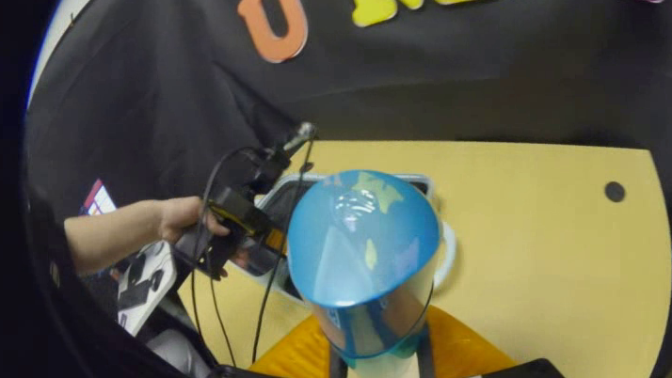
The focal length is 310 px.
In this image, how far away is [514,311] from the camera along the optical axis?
1.221 feet

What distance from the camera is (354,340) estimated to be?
0.079 metres

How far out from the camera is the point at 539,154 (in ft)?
1.919

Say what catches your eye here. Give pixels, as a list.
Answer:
- clear blue bottle (364, 265)
- suitcase (419, 183)
- white pouch (143, 280)

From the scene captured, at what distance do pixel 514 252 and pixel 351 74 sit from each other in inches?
25.26

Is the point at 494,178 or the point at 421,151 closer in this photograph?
the point at 494,178

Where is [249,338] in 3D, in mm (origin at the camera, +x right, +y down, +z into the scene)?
(-185, 343, 544)

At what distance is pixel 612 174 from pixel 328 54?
30.44 inches

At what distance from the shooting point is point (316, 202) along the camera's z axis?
79 mm

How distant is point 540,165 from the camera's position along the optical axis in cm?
56.2

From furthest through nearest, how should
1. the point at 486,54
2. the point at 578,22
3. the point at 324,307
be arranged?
the point at 486,54, the point at 578,22, the point at 324,307

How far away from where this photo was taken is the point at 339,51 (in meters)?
0.751

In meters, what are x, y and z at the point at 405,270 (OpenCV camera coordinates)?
(0.015, 0.020, 0.063)

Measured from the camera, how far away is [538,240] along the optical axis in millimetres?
441

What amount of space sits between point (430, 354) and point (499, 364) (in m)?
0.026

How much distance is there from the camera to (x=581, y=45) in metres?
0.402

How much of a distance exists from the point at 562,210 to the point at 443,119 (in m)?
0.406

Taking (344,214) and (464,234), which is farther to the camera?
(464,234)
